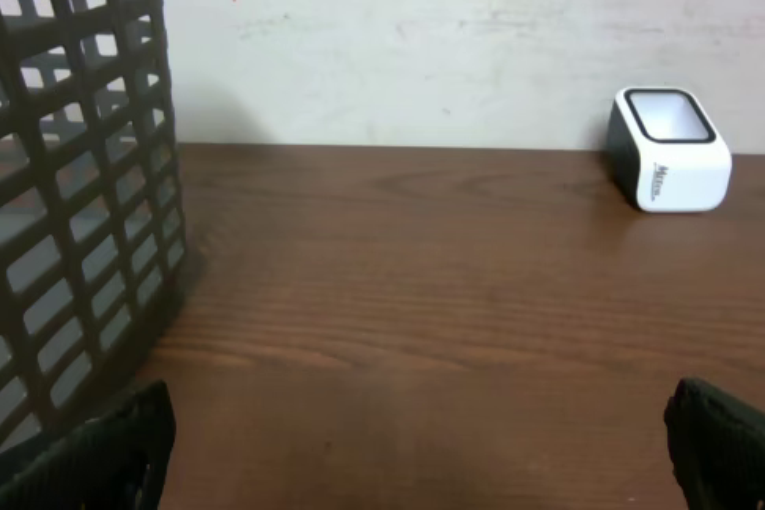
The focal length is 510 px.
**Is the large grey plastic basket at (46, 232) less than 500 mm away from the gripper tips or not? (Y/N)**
Y.

